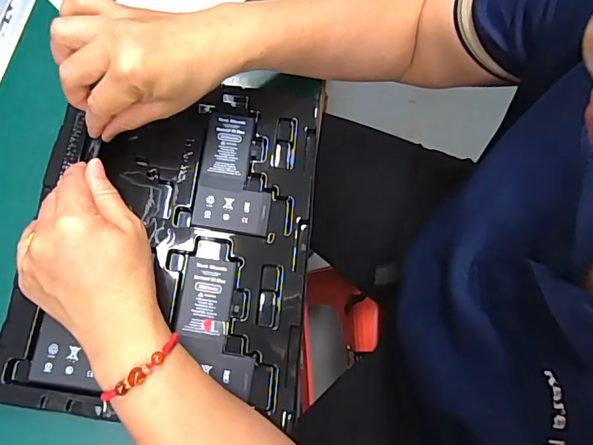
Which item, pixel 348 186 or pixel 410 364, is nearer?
pixel 410 364

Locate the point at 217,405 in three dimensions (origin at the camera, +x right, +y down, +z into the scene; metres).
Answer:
(-0.051, 0.111, 0.290)

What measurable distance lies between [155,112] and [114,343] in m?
0.161

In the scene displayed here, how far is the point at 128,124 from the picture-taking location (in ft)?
1.059

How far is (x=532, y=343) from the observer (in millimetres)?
276

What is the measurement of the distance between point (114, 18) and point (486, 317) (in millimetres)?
310

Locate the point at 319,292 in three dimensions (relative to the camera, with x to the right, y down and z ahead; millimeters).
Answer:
(34, 118, 835)

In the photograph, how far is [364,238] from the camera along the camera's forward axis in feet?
1.816

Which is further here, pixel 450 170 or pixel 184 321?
pixel 450 170

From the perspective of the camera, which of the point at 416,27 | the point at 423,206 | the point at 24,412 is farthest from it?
the point at 423,206

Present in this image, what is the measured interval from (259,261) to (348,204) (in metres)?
0.226

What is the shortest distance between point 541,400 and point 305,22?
28.1cm

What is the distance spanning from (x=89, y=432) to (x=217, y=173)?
0.698 ft

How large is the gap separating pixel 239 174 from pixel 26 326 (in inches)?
7.90

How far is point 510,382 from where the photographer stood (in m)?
0.281

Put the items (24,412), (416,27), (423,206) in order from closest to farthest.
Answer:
(24,412) → (416,27) → (423,206)

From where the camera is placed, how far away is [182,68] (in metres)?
0.290

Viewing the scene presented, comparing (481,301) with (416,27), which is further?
(416,27)

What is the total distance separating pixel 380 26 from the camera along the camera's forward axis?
0.374 meters

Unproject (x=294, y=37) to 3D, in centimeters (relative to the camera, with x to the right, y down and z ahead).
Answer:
(-0.3, -14.2, 33.8)

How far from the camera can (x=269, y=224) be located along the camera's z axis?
1.231 feet

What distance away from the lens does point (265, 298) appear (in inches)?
14.18

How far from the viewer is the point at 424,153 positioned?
0.601 metres
